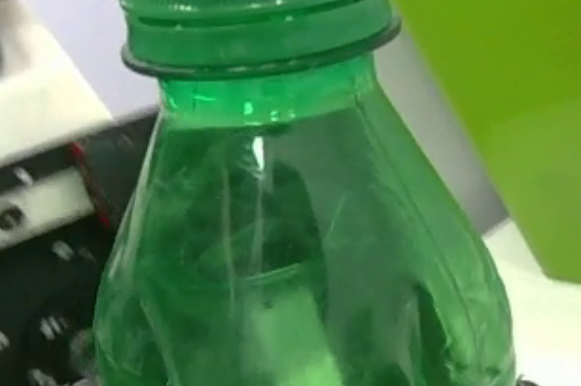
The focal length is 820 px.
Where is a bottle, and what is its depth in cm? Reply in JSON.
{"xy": [299, 330], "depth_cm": 9.8}
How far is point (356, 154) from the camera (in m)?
0.098
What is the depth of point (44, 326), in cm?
18.6
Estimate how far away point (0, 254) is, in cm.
18.1
